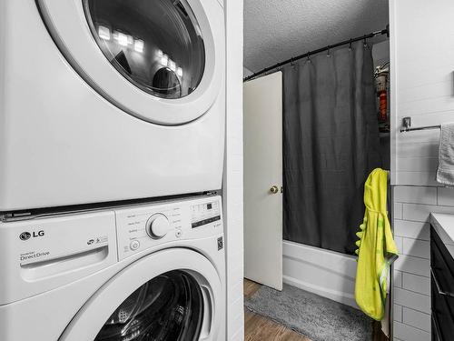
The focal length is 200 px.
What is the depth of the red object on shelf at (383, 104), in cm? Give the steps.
Endpoints: (382, 91), (383, 120)
True size ≈ 21.3 cm
Size in the image = √((383 - 382)² + (120 - 91)²) = 29 px
Depth = focal length · true size / size in the image = 200 · 21.3 / 29 = 146.9 cm
